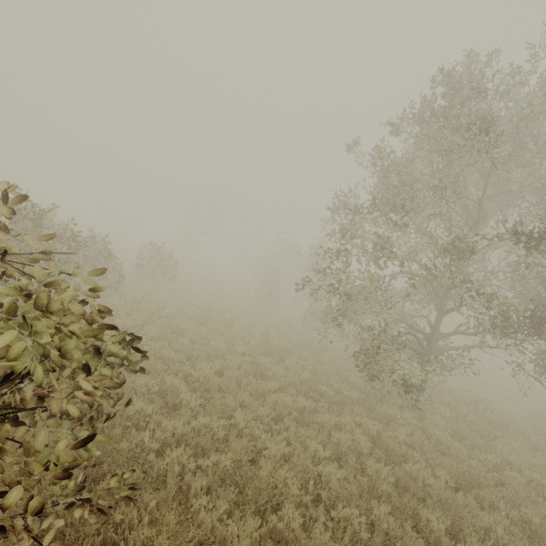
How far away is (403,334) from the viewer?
925 cm

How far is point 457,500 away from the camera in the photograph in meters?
5.07

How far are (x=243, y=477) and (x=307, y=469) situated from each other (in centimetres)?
126

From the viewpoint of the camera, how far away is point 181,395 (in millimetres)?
6152

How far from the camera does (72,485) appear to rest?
3.46m

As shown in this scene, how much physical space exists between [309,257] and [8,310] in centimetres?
2239

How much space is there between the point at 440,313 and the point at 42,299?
11415 mm

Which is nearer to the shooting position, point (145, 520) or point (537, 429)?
point (145, 520)

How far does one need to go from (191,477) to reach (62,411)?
7.86 ft

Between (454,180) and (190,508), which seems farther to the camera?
(454,180)

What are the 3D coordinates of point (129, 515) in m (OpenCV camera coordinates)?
(-1.83, 3.09, 3.47)

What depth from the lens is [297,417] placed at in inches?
290

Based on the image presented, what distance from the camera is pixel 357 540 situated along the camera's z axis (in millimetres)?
4477

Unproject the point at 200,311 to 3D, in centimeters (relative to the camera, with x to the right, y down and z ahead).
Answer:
(-360, 194, 1364)

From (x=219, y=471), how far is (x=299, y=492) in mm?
1437

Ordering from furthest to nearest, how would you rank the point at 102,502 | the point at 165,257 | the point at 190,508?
1. the point at 165,257
2. the point at 190,508
3. the point at 102,502

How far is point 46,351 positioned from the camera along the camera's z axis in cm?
198

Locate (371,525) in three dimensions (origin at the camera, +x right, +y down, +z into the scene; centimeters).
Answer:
(174, 448, 483)

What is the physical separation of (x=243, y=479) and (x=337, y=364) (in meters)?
7.84

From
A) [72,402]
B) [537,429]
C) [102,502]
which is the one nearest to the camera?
[72,402]

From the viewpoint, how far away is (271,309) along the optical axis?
2136cm

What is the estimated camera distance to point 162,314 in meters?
12.2

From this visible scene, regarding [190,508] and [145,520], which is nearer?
[145,520]
